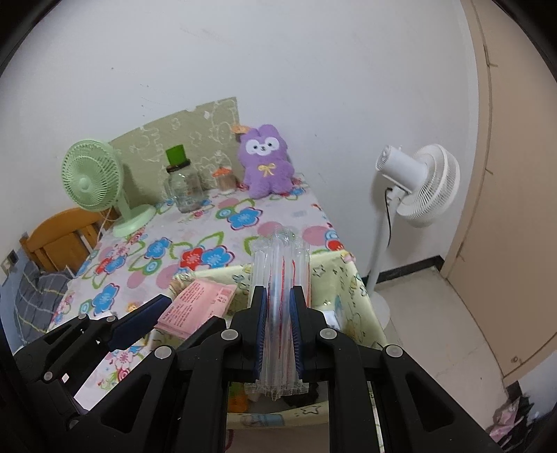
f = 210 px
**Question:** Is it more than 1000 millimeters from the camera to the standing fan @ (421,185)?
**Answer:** no

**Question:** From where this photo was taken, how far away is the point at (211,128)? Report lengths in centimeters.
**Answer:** It's 57.1 centimeters away.

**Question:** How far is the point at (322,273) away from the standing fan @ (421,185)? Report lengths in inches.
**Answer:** Estimated: 20.9 inches.

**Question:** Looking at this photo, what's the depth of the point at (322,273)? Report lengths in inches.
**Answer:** The point at (322,273) sits about 8.8 inches away.

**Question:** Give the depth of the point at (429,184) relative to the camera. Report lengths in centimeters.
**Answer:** Approximately 49.2 centimeters.

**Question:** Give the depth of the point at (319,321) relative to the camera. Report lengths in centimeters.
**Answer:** I'd estimate 8.9 centimeters.

